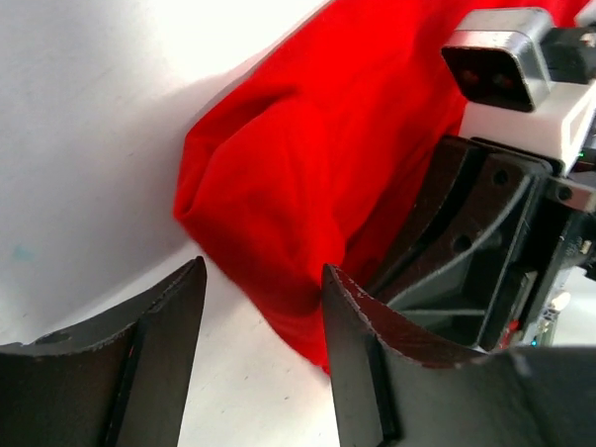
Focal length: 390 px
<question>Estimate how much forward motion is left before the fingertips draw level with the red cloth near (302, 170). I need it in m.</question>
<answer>Around 0.028 metres forward.</answer>
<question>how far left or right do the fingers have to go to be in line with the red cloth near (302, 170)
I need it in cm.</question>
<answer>Close to 1.5 centimetres right.</answer>
